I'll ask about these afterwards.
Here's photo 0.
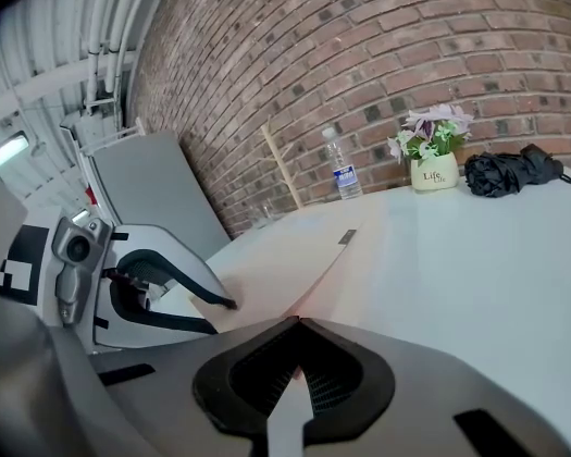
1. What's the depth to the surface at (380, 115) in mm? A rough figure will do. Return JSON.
{"value_mm": 372}
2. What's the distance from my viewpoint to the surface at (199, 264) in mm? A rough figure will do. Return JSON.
{"value_mm": 116}
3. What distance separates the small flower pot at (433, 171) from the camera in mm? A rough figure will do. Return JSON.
{"value_mm": 285}
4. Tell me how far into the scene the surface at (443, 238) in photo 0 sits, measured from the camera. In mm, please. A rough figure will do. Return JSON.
{"value_mm": 180}
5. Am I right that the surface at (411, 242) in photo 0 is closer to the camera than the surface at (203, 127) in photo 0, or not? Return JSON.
{"value": true}
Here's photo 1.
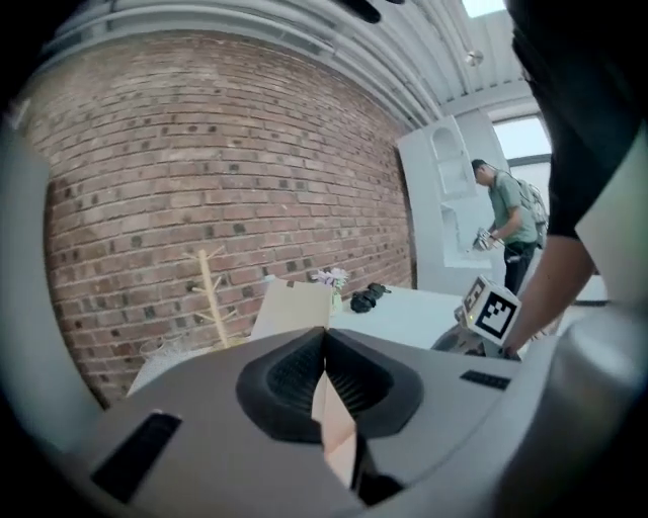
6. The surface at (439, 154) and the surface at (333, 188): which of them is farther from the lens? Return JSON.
{"value": "surface at (439, 154)"}
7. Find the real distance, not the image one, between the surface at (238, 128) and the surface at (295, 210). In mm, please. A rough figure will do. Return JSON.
{"value_mm": 439}
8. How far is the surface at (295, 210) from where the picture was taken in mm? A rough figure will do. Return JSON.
{"value_mm": 644}
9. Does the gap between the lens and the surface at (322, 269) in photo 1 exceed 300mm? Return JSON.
{"value": true}
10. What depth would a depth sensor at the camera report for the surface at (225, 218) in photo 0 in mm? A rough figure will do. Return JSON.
{"value_mm": 1114}
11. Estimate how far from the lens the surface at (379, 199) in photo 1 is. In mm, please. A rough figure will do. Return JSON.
{"value_mm": 1026}
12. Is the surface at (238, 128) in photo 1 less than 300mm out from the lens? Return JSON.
{"value": false}
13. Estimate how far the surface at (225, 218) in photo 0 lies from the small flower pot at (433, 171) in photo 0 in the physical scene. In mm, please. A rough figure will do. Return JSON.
{"value_mm": 1122}
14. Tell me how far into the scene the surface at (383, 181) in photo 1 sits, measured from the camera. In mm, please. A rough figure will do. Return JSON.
{"value_mm": 1072}
